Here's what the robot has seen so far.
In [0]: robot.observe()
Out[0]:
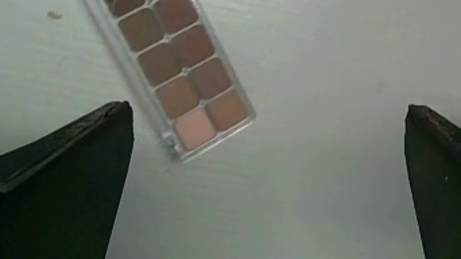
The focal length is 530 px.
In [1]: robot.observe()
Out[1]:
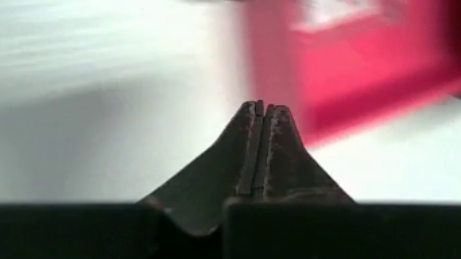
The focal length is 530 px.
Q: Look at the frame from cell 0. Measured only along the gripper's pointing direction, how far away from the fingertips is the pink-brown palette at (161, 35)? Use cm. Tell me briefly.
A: Roughly 11.0 cm ahead of the tips.
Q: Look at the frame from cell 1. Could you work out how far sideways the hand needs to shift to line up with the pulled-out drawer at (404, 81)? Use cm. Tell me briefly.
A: 6.8 cm right or so.
